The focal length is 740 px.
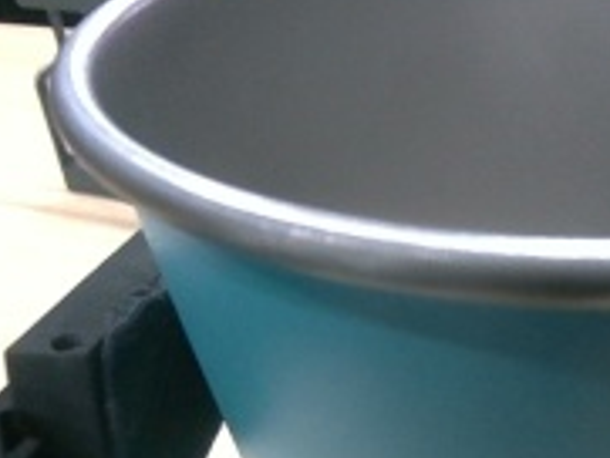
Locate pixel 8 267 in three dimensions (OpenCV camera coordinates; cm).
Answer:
(-12.5, 1.6, 34.7)

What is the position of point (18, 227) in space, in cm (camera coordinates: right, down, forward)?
(-13.1, -0.2, 37.7)

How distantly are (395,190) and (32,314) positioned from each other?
0.24 m

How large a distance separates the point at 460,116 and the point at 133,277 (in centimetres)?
5.9

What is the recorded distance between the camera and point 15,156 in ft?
1.46

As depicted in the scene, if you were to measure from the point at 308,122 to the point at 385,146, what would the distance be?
0.056ft

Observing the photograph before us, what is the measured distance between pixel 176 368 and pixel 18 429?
0.01m

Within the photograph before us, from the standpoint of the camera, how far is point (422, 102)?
0.375ft

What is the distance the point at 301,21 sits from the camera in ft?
0.32

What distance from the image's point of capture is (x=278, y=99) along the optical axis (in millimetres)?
97

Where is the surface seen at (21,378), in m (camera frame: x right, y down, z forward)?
(-0.025, 0.013, 0.073)

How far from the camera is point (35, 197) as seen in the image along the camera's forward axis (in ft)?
1.32

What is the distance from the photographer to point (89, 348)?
0.07 metres

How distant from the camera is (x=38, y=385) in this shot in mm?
72

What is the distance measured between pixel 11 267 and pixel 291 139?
0.28 meters

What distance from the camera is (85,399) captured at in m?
0.07

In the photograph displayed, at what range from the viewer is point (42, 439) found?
0.244 feet
